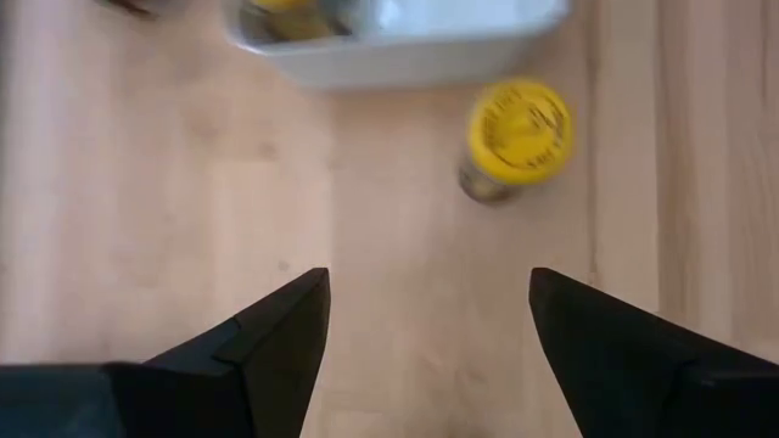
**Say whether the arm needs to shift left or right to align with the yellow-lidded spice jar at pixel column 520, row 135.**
right

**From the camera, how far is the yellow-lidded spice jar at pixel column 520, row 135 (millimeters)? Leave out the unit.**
184

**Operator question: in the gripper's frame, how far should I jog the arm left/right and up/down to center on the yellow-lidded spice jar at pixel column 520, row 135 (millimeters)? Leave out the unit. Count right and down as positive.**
49, -31

